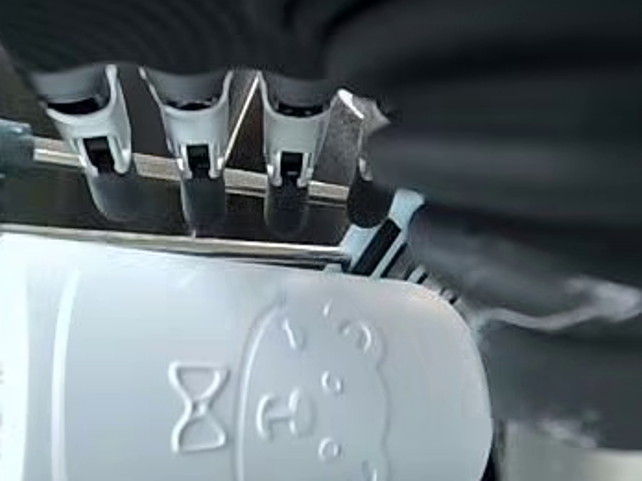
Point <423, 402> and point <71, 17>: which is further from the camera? point <423, 402>
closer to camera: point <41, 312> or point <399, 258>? point <41, 312>
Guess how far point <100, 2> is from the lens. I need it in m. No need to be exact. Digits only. 0.07
